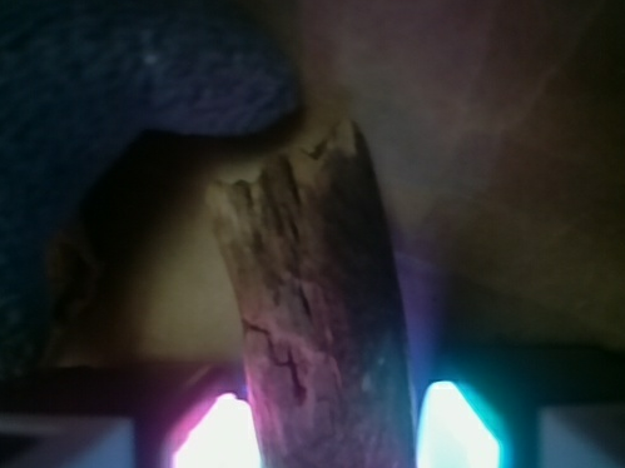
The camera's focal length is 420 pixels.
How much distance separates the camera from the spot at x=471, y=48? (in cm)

6.5 cm

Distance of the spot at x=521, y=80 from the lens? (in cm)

6.4 cm

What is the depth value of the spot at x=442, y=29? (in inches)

2.6 in

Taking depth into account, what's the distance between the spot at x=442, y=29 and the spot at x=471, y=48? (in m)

0.005 m

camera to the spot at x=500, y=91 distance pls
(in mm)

64 mm

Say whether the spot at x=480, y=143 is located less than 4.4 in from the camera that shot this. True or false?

true

